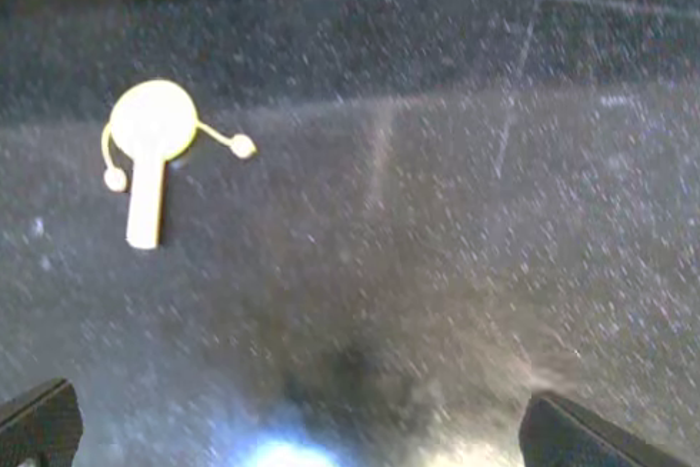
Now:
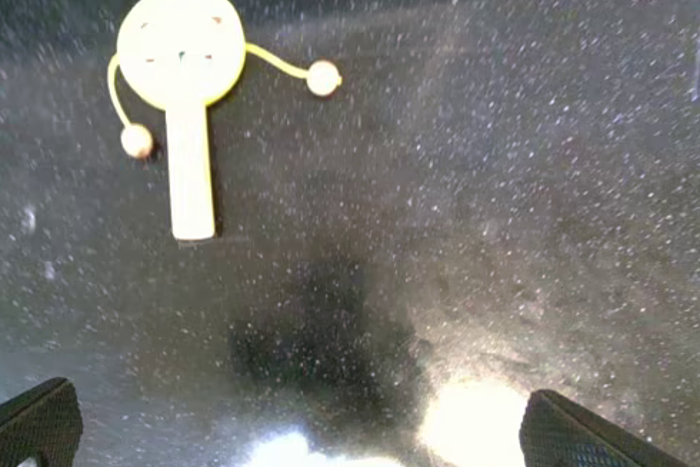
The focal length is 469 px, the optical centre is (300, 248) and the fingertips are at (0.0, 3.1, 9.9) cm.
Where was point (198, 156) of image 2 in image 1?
[153, 191]
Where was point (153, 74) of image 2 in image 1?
[130, 135]
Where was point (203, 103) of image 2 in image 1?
[162, 157]
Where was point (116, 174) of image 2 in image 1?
[102, 201]
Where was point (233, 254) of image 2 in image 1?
[168, 259]
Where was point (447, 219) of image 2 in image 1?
[319, 247]
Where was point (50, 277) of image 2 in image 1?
[45, 267]
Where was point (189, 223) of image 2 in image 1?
[139, 236]
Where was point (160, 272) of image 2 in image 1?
[118, 267]
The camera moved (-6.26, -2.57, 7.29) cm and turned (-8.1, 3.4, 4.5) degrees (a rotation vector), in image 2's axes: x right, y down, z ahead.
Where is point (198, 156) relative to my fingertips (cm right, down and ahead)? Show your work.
In image 1: (153, 191)
Lens distortion: small
Corrected for the turn = (153, 191) rotated by (8.1, -3.4, -4.5) degrees = (111, 134)
Disparity in x = 111 - 198 = -87 px
Pixels from centre = 111 - 300 = -189 px
Depth = (focal length × move right - pixels from centre × move ahead) / disparity = (469 × (-6.26) - (-189) × 7.29) / (-87) = (-2935.94 - (-1377.81)) / (-87) = -1558.13 / (-87) = 17.9 cm
Right of the camera = (x - centre x) × depth / focal length = (198 - 300) × 17.9 / 469 = -3.9 cm
Down from the camera = (y - centre y) × depth / focal length = (156 - 248) × 17.9 / 469 = -3.5 cm
From the fingertips = (right, down, depth) - fingertips = (-3.9, -3.5, 17.9) - (0.0, 3.1, 9.9) = (-3.9, -6.6, 8.0) cm
Would the fingertips close on that exact spot? no
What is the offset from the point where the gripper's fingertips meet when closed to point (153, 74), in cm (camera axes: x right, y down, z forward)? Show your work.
In image 1: (130, 135)
Lens distortion: small
Corrected for the turn = (130, 135) rotated by (8.1, -3.4, -4.5) degrees = (78, 74)
Disparity in x = 78 - 153 = -75 px
Pixels from centre = 78 - 300 = -222 px
Depth = (focal length × move right - pixels from centre × move ahead) / disparity = (469 × (-6.26) - (-222) × 7.29) / (-75) = (-2935.94 - (-1618.38)) / (-75) = -1317.56 / (-75) = 17.6 cm
Right of the camera = (x - centre x) × depth / focal length = (153 - 300) × 17.6 / 469 = -5.5 cm
Down from the camera = (y - centre y) × depth / focal length = (74 - 248) × 17.6 / 469 = -6.5 cm
From the fingertips = (right, down, depth) - fingertips = (-5.5, -6.5, 17.6) - (0.0, 3.1, 9.9) = (-5.5, -9.6, 7.7) cm
Would the fingertips close on that exact spot? no
